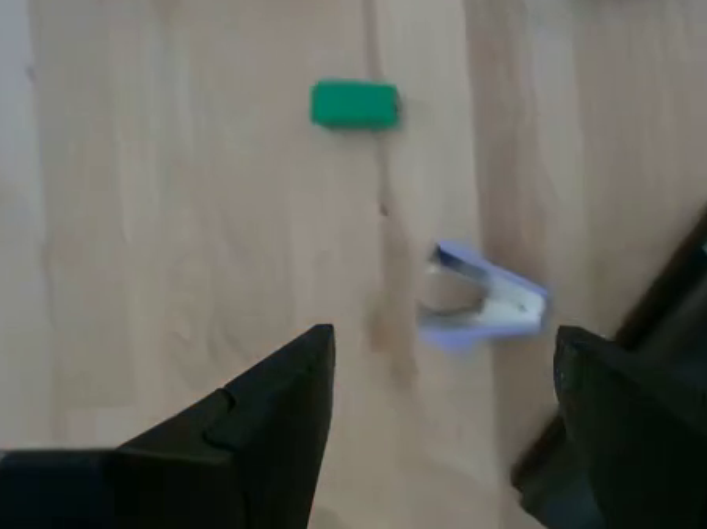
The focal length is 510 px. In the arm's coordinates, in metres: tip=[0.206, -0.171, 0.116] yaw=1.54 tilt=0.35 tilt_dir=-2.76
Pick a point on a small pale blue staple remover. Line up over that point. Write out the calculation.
Small pale blue staple remover: at (483, 298)
Where the gripper would land: (457, 284)
Error right in the picture ≈ 0.012 m
Error up in the picture ≈ -0.006 m
Picture right, in the arm's axes = (cos(yaw), sin(yaw)) = (cos(1.54), sin(1.54)) = (0.031, 1.000)
Picture up, in the arm's axes = (-sin(yaw), cos(yaw)) = (-1.000, 0.031)
Move = error right × picture right + error up × picture up = 0.012 × (0.031, 1.000) + (-0.006) × (-1.000, 0.031) = (0.006, 0.012) m
Goal = tip + move = (0.206, -0.171) + (0.006, 0.012) = (0.212, -0.159) m
Length of the move = √(0.006² + 0.012²) = 0.013 m
Lined up to begin with (within 0.02 m)? 0.013 < 0.02, so yes
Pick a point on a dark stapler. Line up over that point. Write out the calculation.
Dark stapler: at (704, 334)
Where the gripper would land: (457, 284)
Error right in the picture ≈ 0.087 m
Error up in the picture ≈ -0.012 m
Picture right, in the arm's axes = (cos(yaw), sin(yaw)) = (cos(1.54), sin(1.54)) = (0.031, 1.000)
Picture up, in the arm's axes = (-sin(yaw), cos(yaw)) = (-1.000, 0.031)
Move = error right × picture right + error up × picture up = 0.087 × (0.031, 1.000) + (-0.012) × (-1.000, 0.031) = (0.015, 0.087) m
Goal = tip + move = (0.206, -0.171) + (0.015, 0.087) = (0.221, -0.084) m
Length of the move = √(0.015² + 0.087²) = 0.088 m
Lined up to begin with (within 0.02 m)? 0.088 ≥ 0.02, so no
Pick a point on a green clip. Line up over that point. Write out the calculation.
Green clip: at (355, 104)
Where the gripper would land: (457, 284)
Error right in the picture ≈ -0.045 m
Error up in the picture ≈ 0.082 m
Picture right, in the arm's axes = (cos(yaw), sin(yaw)) = (cos(1.54), sin(1.54)) = (0.031, 1.000)
Picture up, in the arm's axes = (-sin(yaw), cos(yaw)) = (-1.000, 0.031)
Move = error right × picture right + error up × picture up = -0.045 × (0.031, 1.000) + 0.082 × (-1.000, 0.031) = (-0.083, -0.042) m
Goal = tip + move = (0.206, -0.171) + (-0.083, -0.042) = (0.123, -0.213) m
Length of the move = √((-0.083)² + (-0.042)²) = 0.093 m
Lined up to begin with (within 0.02 m)? 0.093 ≥ 0.02, so no
